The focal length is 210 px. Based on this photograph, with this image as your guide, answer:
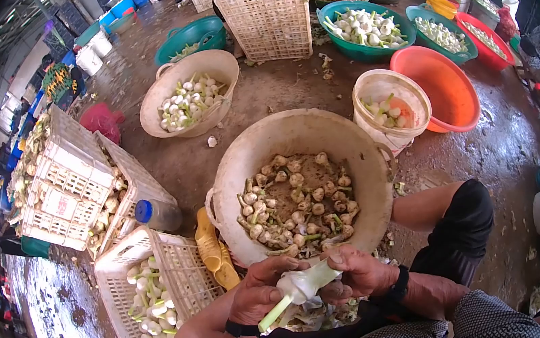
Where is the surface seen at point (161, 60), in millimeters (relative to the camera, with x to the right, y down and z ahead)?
(-777, -779, 1201)

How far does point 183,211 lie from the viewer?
0.813 m

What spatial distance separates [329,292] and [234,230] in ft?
1.315

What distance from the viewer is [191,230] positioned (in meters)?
0.777

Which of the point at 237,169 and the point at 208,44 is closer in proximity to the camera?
the point at 237,169

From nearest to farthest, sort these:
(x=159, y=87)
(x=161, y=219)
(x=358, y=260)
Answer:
(x=358, y=260) < (x=161, y=219) < (x=159, y=87)

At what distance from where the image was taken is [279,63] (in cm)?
101.7

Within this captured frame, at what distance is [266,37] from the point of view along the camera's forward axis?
0.841 meters

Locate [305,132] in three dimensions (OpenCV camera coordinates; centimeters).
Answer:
(12.8, -13.0, 73.6)

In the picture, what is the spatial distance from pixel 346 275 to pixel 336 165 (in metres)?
0.515

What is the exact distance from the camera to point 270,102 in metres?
0.930

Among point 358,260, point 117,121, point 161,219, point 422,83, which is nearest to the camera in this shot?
point 358,260

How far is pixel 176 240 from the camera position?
1.990 ft

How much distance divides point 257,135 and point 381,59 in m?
0.784

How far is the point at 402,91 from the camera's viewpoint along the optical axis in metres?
0.616

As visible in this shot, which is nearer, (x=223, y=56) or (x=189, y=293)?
(x=189, y=293)

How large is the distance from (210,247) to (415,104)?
0.878 metres

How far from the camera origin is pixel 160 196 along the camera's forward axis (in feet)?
2.363

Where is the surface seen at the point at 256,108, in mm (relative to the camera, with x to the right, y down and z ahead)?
(-62, -278, 927)

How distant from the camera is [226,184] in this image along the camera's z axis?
0.662m

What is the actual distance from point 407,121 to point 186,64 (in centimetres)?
112.2

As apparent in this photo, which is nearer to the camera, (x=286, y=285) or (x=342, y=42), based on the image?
(x=286, y=285)

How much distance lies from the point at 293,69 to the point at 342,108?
1.135 ft
